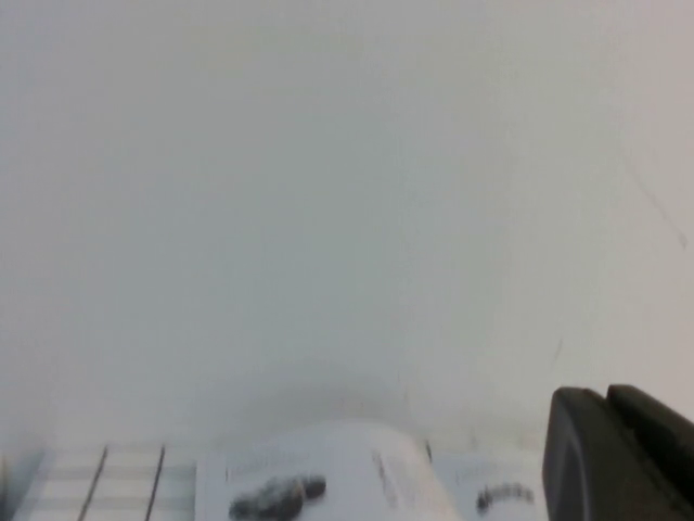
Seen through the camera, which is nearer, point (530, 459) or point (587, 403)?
point (587, 403)

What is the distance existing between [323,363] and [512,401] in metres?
0.19

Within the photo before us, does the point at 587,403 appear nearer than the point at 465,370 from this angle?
Yes

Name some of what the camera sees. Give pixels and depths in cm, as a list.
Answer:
- book (324, 478): 48.5 cm

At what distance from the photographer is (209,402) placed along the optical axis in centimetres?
59.8

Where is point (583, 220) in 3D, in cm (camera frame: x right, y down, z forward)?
(21.7, -4.4, 59.3)

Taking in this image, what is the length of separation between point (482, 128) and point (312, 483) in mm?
316

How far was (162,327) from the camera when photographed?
1.865 ft

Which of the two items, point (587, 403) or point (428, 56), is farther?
point (428, 56)

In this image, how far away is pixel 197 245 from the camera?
1.806 feet

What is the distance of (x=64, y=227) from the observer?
0.53 m

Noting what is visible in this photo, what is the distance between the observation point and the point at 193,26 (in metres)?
0.49

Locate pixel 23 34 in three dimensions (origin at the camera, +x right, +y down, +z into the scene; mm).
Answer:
(-233, -172, 481)

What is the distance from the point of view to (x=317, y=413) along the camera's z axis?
0.62 meters

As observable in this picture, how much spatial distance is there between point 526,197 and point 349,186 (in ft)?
0.52

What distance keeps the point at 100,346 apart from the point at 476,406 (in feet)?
1.16

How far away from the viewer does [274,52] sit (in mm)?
507

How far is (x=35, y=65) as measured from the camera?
0.49 metres
